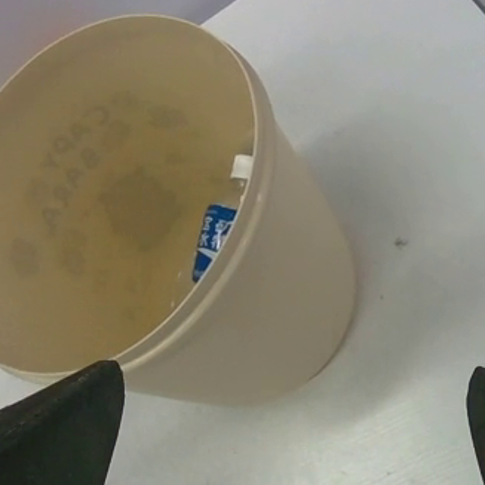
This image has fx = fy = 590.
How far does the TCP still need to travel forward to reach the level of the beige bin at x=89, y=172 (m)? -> About 0.299 meters.
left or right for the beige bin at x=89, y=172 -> Looks like left.
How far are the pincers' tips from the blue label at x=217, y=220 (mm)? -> About 345 millimeters from the blue label at x=217, y=220.
